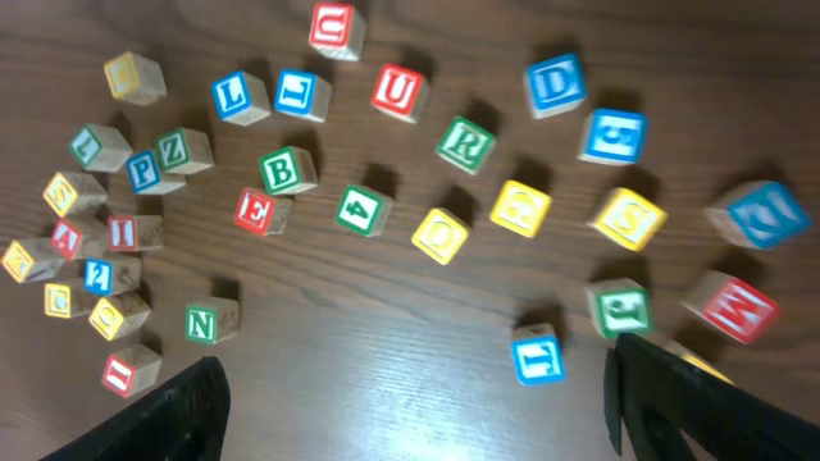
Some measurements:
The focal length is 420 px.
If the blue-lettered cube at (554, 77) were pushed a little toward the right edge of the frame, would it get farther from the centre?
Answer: Yes
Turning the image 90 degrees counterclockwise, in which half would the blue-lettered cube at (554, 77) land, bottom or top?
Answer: Top
